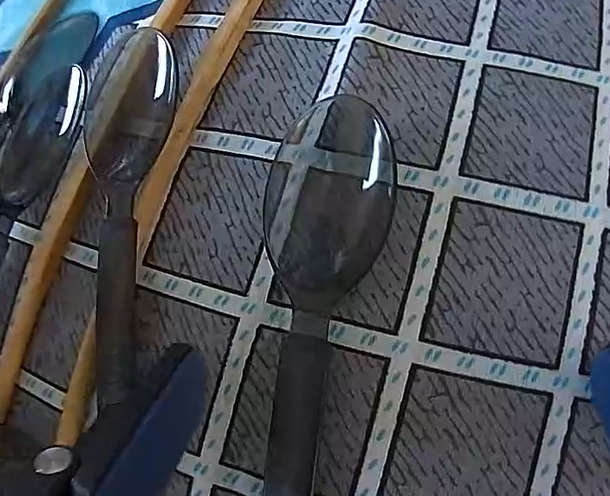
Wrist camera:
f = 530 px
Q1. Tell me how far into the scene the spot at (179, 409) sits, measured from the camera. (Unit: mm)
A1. roughly 97 mm

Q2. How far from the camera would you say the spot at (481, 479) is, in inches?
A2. roughly 4.2 in

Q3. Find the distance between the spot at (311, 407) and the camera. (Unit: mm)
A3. roughly 116 mm

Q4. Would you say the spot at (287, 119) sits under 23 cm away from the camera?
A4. yep

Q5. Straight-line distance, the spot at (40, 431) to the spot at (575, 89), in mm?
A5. roughly 183 mm

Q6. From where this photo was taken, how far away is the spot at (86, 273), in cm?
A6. roughly 14.7 cm

